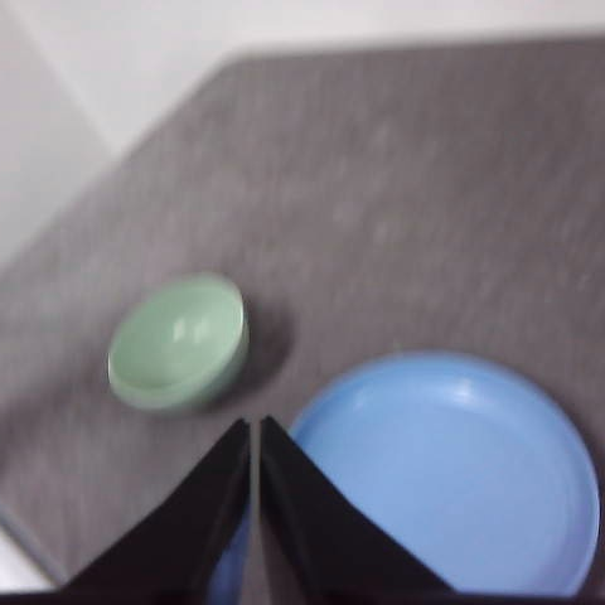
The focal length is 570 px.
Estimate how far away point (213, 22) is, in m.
0.970
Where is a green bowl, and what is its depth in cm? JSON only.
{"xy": [179, 349], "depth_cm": 56.5}
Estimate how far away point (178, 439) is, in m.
0.495
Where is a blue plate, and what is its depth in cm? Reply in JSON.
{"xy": [445, 446], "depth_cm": 39.6}
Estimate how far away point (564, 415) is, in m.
0.384
